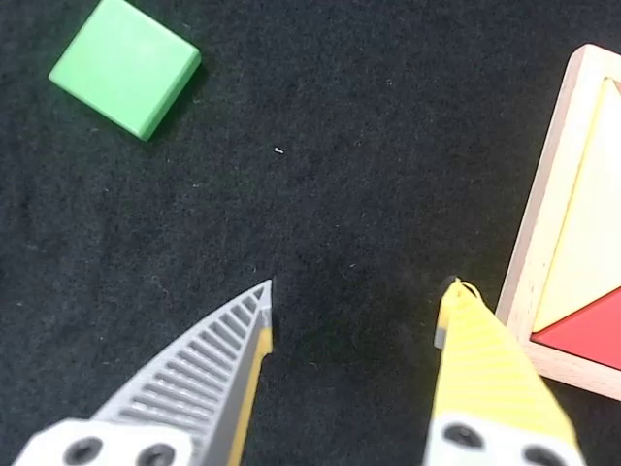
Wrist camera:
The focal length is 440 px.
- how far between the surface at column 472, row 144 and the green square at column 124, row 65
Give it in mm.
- around 125 millimeters
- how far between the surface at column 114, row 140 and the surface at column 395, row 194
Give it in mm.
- around 101 millimeters
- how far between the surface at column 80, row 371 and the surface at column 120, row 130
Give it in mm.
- around 83 millimeters
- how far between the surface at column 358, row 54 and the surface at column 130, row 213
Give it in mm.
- around 100 millimeters
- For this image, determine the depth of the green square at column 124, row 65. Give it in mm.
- around 148 millimeters
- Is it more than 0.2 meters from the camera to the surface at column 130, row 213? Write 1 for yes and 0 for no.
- 0
